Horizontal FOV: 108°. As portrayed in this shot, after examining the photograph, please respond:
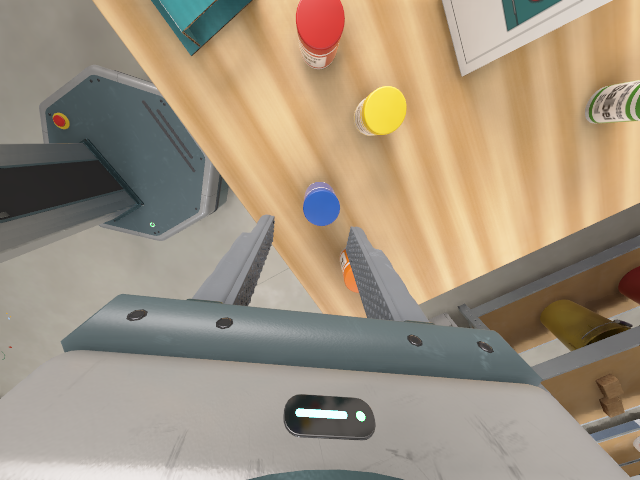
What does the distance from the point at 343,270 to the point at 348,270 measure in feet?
0.058

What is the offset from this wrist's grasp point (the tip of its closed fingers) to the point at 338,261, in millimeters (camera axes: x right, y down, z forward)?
(33, 35, 114)

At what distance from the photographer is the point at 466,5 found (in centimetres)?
20.4

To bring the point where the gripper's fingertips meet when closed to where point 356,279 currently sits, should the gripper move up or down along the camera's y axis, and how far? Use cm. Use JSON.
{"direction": "down", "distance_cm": 3.4}

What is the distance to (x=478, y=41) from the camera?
21.3cm

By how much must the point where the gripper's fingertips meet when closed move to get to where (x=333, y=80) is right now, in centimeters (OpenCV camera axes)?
(2.1, -15.8, 3.2)

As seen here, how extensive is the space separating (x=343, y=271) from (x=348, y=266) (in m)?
0.013

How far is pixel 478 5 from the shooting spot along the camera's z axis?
19.9 centimetres

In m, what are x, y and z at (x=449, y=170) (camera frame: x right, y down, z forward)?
(0.155, -0.083, 0.279)

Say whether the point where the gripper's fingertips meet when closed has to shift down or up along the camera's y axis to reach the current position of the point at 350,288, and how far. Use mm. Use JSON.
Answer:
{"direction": "down", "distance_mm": 62}

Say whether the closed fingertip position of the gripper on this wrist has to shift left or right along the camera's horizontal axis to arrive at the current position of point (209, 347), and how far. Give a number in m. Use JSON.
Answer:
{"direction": "left", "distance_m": 0.021}

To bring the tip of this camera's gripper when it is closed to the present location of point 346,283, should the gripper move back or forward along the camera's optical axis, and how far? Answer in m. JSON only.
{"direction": "forward", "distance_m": 0.059}

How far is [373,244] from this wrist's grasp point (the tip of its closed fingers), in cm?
13.3

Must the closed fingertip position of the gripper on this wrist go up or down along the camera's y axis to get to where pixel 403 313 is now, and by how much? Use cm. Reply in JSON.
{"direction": "down", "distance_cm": 3.8}

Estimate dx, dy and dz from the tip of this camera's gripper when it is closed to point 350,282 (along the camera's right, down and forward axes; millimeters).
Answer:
(42, 54, 59)

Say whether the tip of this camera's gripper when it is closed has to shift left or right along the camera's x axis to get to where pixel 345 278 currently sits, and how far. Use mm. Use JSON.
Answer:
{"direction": "right", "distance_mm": 37}

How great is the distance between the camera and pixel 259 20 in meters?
0.219

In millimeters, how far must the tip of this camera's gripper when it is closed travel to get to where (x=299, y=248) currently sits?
107

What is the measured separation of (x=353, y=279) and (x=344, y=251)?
4.9cm

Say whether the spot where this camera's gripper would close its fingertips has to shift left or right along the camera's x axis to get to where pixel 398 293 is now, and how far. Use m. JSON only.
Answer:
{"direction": "right", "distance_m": 0.047}
